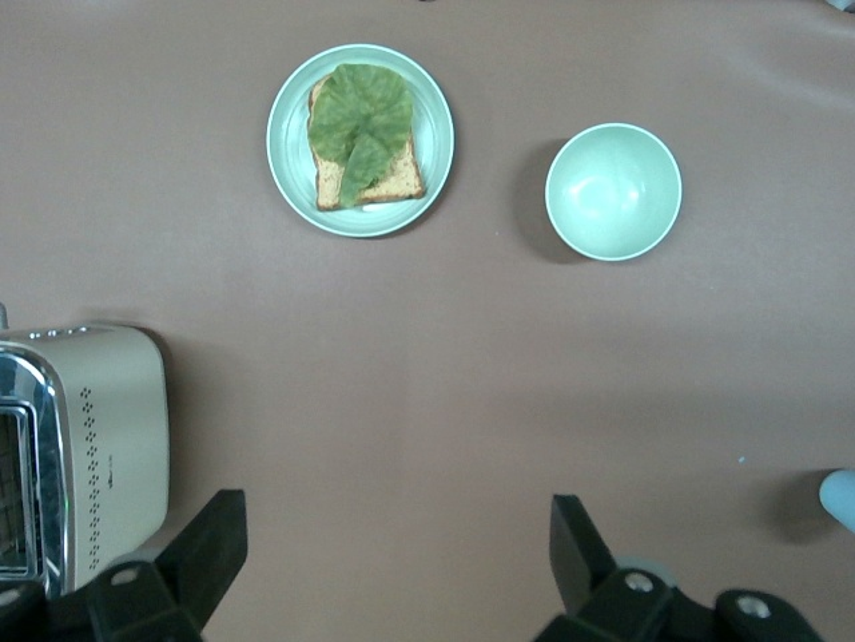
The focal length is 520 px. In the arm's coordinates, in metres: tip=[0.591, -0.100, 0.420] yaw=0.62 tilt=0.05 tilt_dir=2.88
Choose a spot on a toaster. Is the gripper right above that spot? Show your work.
Toaster: pixel (84, 420)
Going straight down, the gripper lands at: (434, 362)
Offset right in the image ~ -0.302 m
Offset up in the image ~ -0.029 m
Image right, in the arm's axes = (cos(yaw), sin(yaw)) = (cos(0.62), sin(0.62)) = (0.814, 0.581)
Image up, in the arm's axes = (-sin(yaw), cos(yaw)) = (-0.581, 0.814)
Move = offset right * image right + offset up * image up = -0.302 * (0.814, 0.581) + (-0.029) * (-0.581, 0.814) = (-0.229, -0.199) m
New position = tip + move = (0.591, -0.100) + (-0.229, -0.199) = (0.362, -0.299) m
Length of the move = sqrt((-0.229)**2 + (-0.199)**2) = 0.303 m
Lined up (within 0.02 m)? 0.303 >= 0.02, so no
